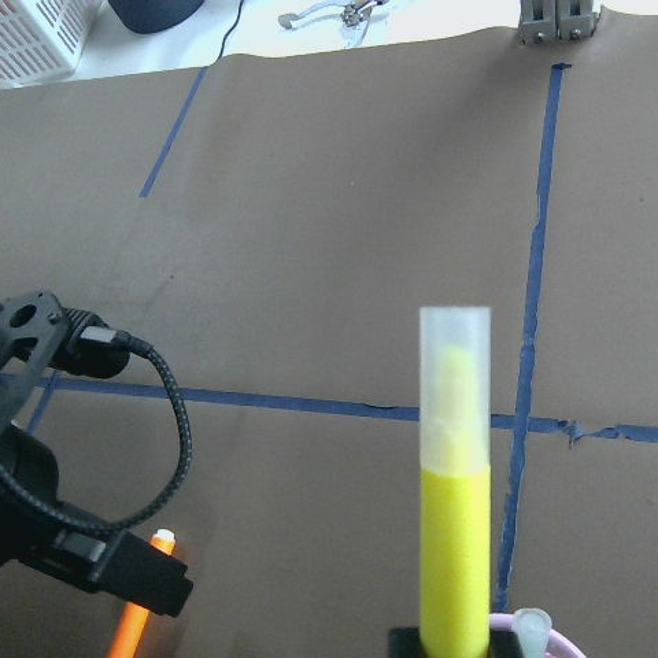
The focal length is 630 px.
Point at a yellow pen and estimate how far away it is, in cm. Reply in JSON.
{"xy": [455, 335], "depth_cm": 13.0}
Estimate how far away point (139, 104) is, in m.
0.728
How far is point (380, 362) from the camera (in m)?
0.469
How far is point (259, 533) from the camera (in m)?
0.427
